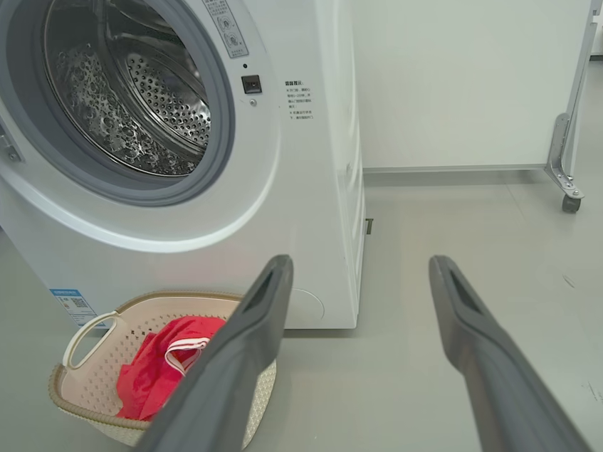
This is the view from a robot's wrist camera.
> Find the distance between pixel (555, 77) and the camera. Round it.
Approximately 78 cm.
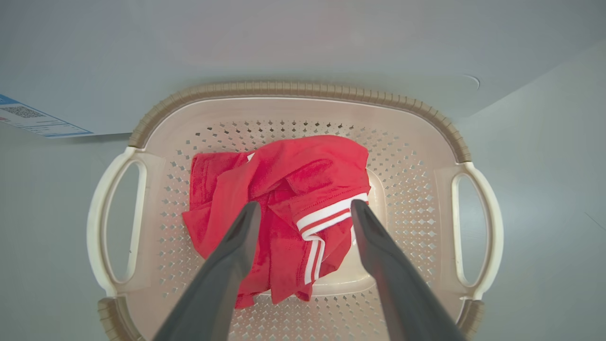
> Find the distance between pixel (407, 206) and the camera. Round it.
Approximately 25 cm.
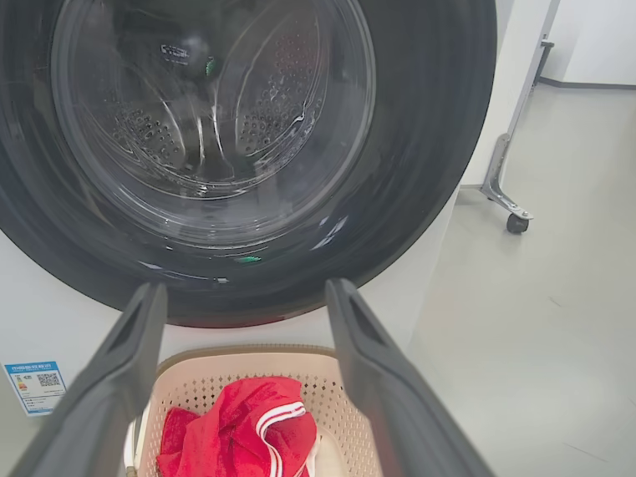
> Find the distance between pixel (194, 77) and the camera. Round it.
Approximately 38 cm.
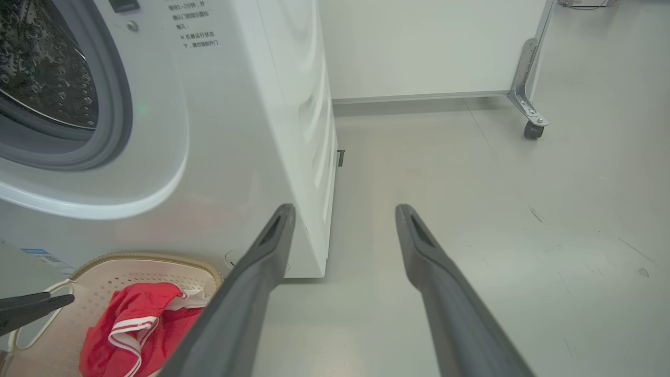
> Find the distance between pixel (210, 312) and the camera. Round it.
Approximately 6 cm.
